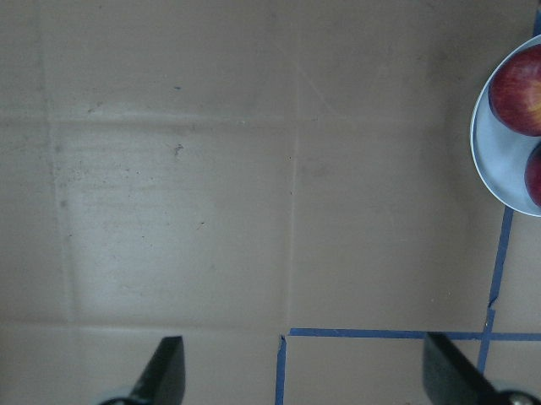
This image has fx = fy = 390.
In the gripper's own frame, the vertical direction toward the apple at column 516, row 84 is up.
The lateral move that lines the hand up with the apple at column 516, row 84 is 19 cm right.
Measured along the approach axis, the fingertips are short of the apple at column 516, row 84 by 18 cm.
